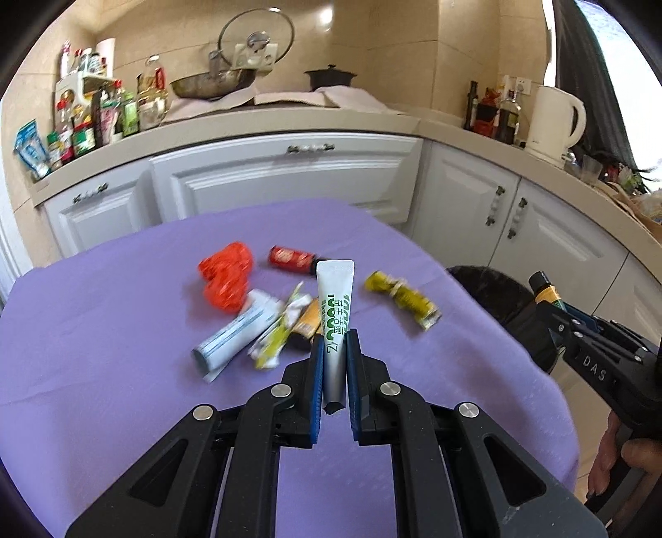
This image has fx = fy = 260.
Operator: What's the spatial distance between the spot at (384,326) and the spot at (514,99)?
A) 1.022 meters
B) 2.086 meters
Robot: A
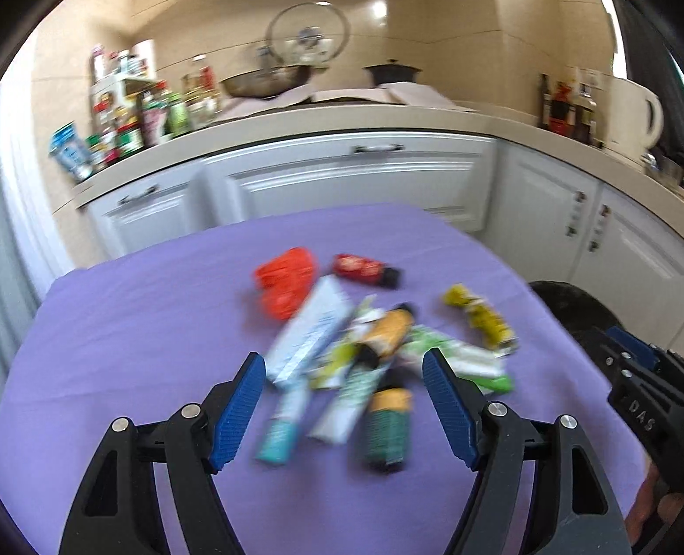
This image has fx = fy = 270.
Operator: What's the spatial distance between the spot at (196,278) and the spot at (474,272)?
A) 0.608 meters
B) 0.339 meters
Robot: B
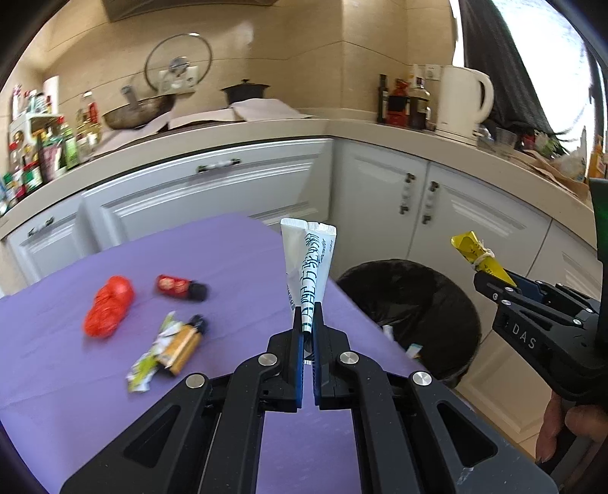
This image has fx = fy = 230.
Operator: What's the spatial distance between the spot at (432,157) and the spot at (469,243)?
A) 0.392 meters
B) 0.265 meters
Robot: A
